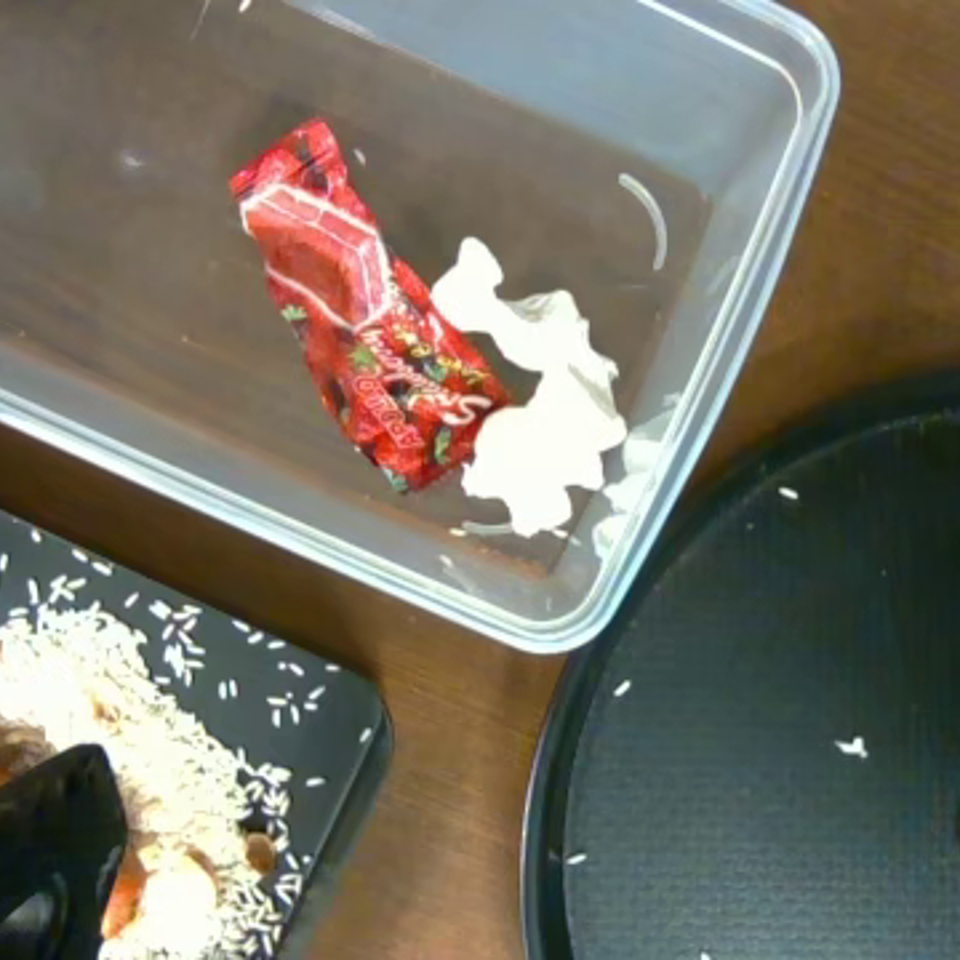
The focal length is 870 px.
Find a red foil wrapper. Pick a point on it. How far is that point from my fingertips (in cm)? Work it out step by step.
Where the fingertips would meet: pixel (540, 788), depth ≈ 9.5 cm
Red foil wrapper: pixel (414, 390), depth ≈ 31.2 cm
Forward = object depth − fingertip depth = 31.2 − 9.5 = 21.7 cm
Right of the fingertips ≈ -4.7 cm
Down from the fingertips ≈ -6.7 cm
Total distance = √(forward² + right² + down²) = √(21.7² + (-4.7)² + (-6.7)²) = 23.2 cm
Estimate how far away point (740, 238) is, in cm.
25.4
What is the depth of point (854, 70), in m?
0.335
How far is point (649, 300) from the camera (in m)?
0.326
